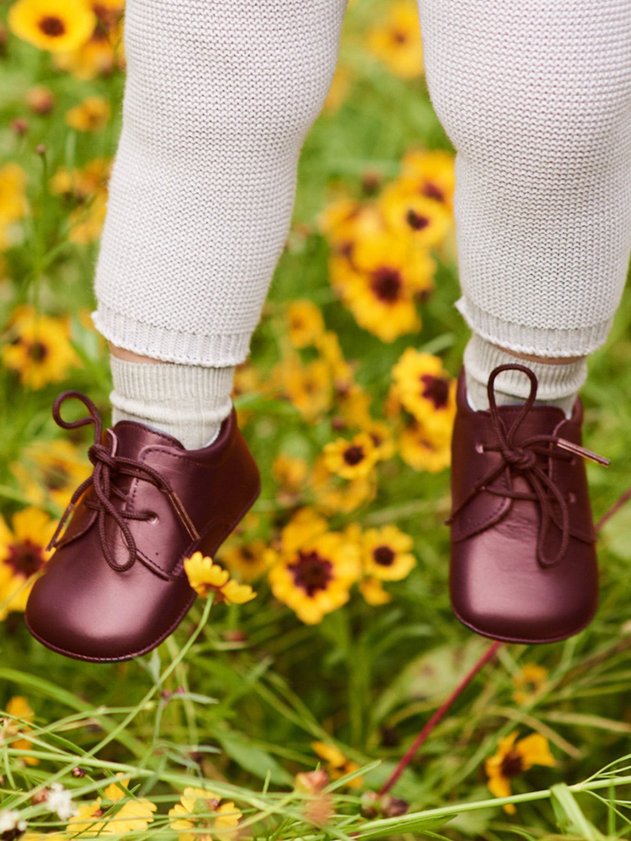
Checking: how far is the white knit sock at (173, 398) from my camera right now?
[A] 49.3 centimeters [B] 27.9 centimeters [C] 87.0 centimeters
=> A
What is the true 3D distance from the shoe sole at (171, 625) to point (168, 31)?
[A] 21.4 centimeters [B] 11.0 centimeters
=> A
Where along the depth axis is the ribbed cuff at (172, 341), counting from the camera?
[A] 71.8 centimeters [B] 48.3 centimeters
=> B
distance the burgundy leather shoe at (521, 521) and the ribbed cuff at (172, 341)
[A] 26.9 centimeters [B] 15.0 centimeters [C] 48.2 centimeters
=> B
